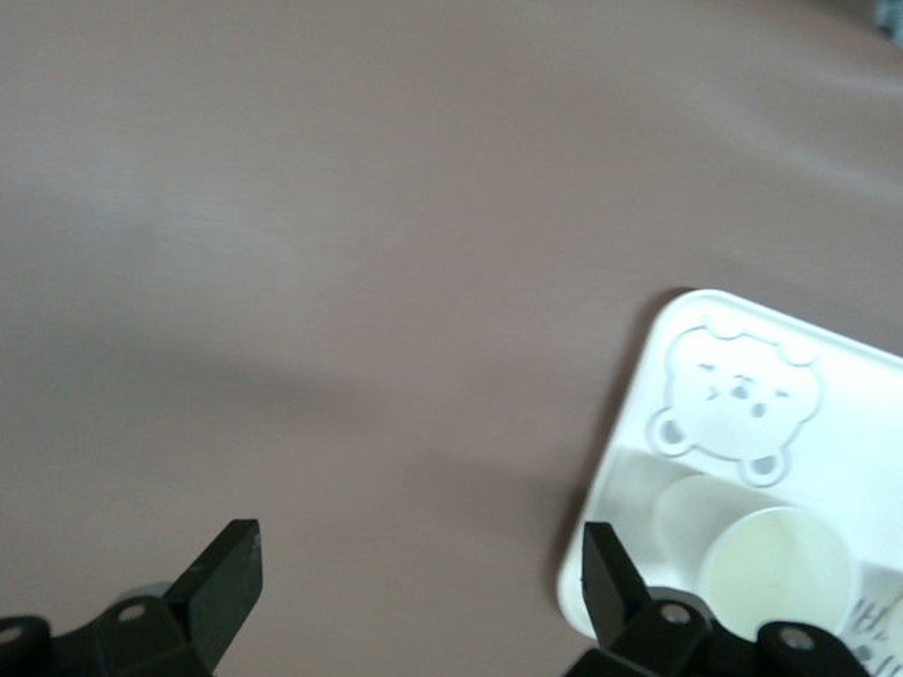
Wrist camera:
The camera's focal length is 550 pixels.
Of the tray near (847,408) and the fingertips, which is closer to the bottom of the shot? the fingertips
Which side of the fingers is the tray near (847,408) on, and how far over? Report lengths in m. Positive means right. +0.251
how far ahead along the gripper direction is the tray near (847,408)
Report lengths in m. 0.171
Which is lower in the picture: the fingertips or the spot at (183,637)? the spot at (183,637)
